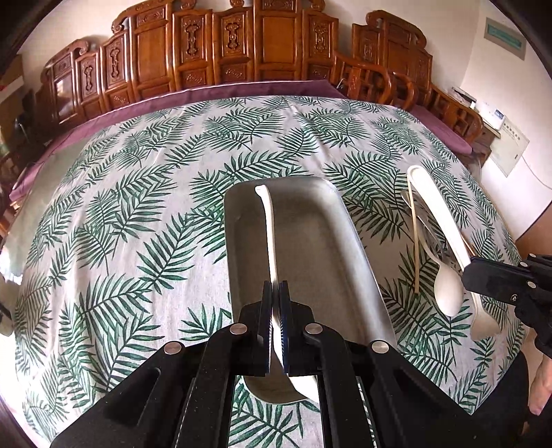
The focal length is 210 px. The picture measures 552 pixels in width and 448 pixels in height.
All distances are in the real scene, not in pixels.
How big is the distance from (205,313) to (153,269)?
84 millimetres

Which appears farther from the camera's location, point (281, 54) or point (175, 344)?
point (281, 54)

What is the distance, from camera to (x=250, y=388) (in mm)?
118

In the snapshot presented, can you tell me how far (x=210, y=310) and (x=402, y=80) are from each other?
1.037 metres

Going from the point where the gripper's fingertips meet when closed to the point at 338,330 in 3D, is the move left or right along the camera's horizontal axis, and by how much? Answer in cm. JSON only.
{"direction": "right", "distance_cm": 6.4}

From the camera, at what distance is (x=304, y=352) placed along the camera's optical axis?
0.071m

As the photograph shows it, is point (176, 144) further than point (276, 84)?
No

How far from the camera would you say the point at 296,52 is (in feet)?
2.794

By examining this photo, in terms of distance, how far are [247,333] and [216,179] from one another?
0.266 meters

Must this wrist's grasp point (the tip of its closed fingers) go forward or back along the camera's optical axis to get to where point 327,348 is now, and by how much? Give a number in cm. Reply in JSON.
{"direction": "back", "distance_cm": 6.3}

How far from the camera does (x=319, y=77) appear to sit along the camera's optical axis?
97.7 cm

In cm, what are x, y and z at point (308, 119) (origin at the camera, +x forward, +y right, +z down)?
(43.6, 7.7, -26.8)

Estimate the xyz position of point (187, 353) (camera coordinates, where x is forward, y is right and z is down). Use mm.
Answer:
(67, -34, 45)

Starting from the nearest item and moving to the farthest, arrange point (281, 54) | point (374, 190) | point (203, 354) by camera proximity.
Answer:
point (203, 354) < point (374, 190) < point (281, 54)

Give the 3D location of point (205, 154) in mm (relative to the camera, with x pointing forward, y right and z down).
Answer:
(338, -122, -139)

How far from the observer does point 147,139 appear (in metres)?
0.377

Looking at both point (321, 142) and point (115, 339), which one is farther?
point (321, 142)

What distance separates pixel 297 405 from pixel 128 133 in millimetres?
627

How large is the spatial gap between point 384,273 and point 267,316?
0.635 ft

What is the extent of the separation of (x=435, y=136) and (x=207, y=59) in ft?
3.711

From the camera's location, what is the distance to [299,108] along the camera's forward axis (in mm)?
469

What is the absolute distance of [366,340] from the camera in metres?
0.180

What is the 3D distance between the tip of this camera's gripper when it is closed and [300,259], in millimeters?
106

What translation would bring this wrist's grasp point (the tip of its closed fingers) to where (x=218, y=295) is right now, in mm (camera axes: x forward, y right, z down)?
(76, -59, 28)

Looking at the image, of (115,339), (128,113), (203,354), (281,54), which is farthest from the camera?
(281,54)

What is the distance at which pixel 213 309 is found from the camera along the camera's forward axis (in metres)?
0.198

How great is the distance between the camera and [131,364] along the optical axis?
0.152m
